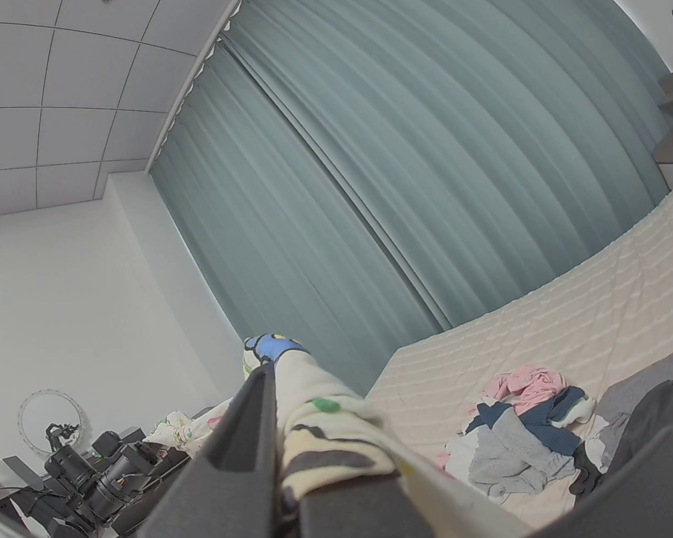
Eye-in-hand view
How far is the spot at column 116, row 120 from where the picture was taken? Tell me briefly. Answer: About 1.59 meters from the camera.
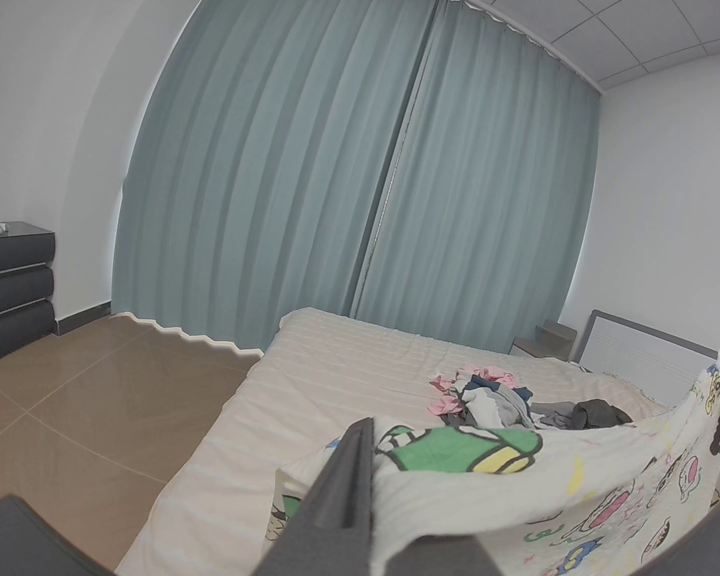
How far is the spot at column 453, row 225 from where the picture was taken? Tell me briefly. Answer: About 1.59 meters from the camera.
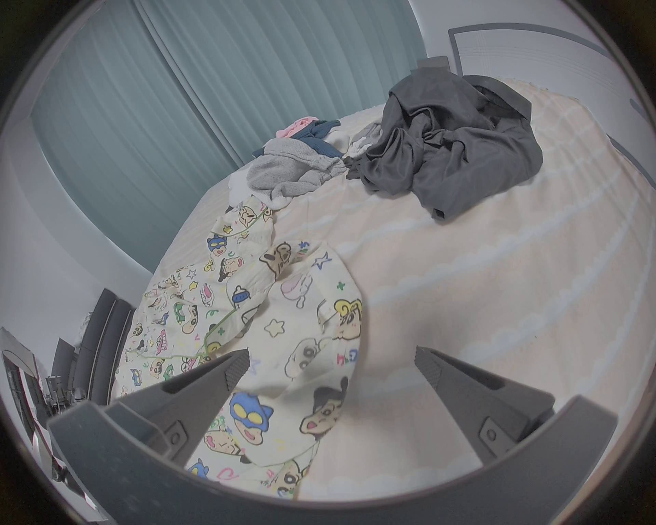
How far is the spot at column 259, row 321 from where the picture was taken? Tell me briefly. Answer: About 0.19 meters from the camera.
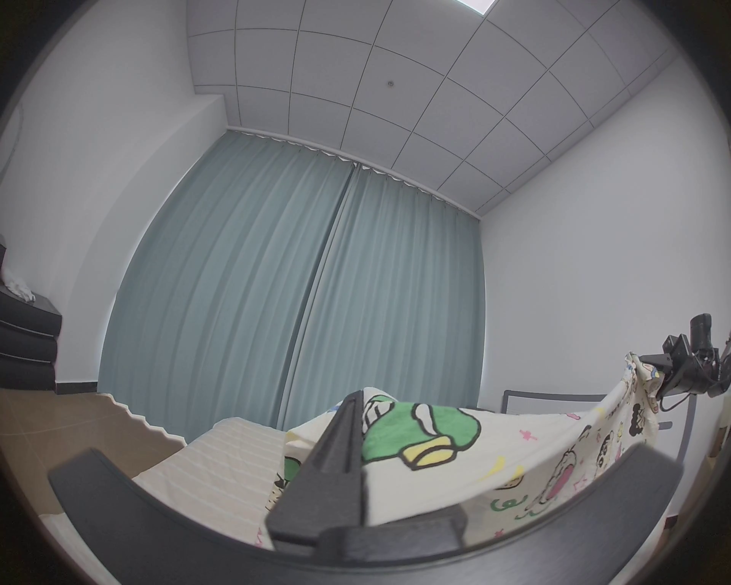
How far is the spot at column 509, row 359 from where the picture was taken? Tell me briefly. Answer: About 1.43 meters from the camera.
